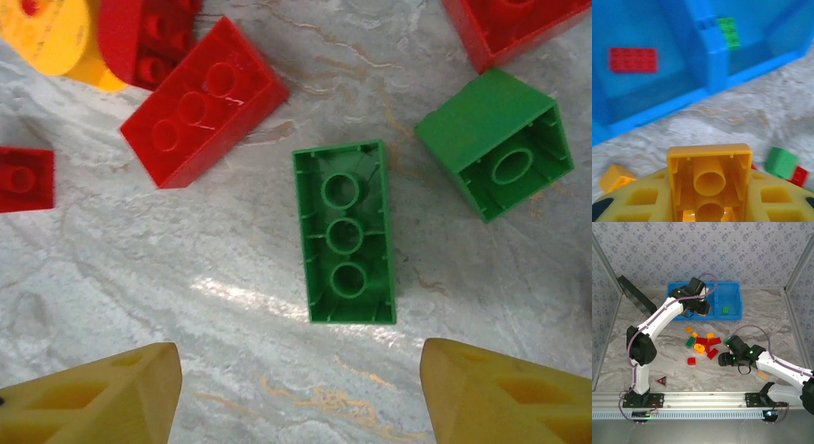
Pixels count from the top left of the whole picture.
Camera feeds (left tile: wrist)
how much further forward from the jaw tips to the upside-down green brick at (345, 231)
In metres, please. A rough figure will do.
The upside-down green brick at (345, 231) is 0.05 metres ahead.
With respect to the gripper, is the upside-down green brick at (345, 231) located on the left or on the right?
Right!
